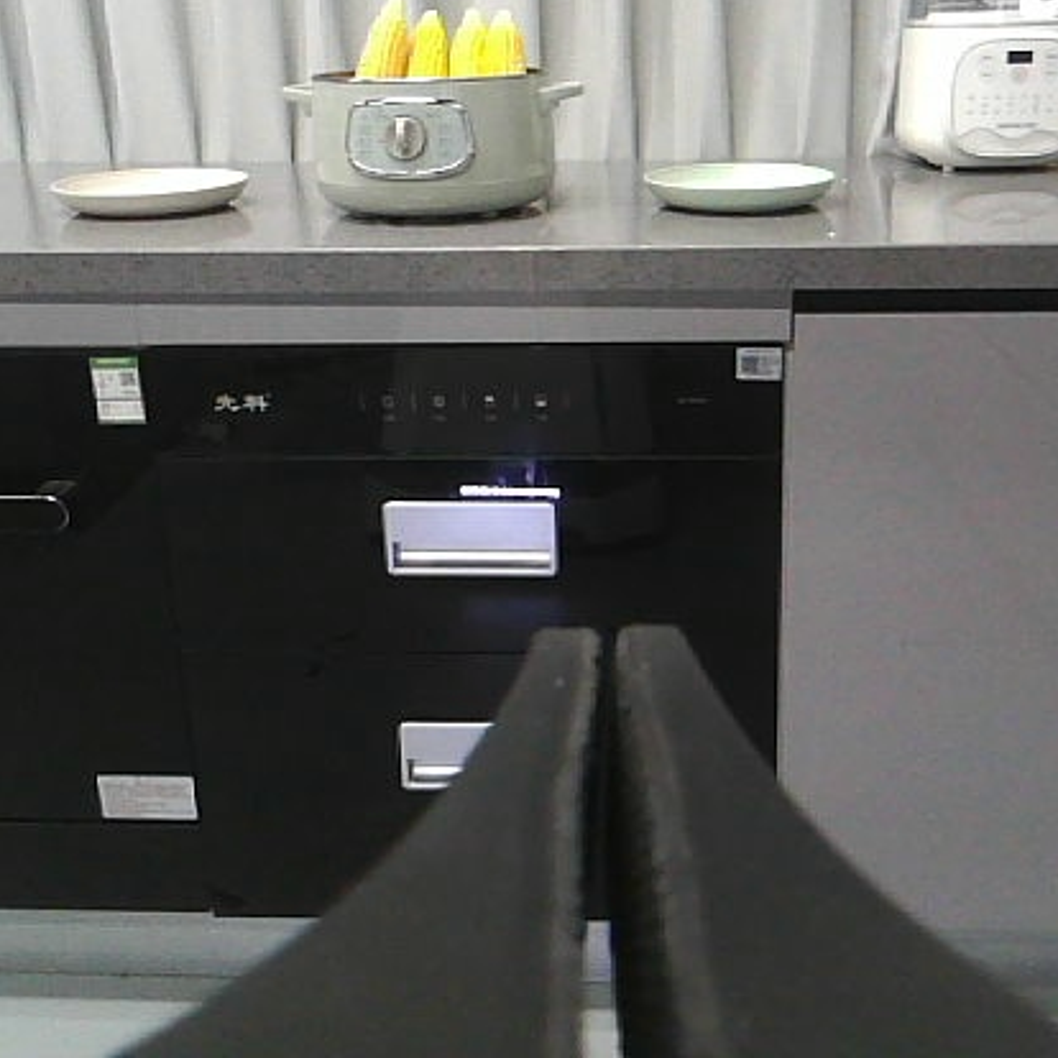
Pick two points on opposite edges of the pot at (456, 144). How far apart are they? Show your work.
Physical size ≈ 23.1 cm
Opposite edges: (315, 144), (553, 144)
Apparent size = 553 − 315 = 238 px
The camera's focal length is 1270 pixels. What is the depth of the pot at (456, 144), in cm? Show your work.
Depth = focal length × physical size ÷ apparent size = 1270 × 23.1 ÷ 238 = 123.3 cm
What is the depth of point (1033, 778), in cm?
126.2
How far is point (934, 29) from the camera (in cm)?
149.4
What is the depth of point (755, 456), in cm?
117.1
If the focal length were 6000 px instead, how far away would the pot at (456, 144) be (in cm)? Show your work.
Depth = focal length × physical size ÷ apparent size = 6000 × 23.1 ÷ 238 = 582.4 cm
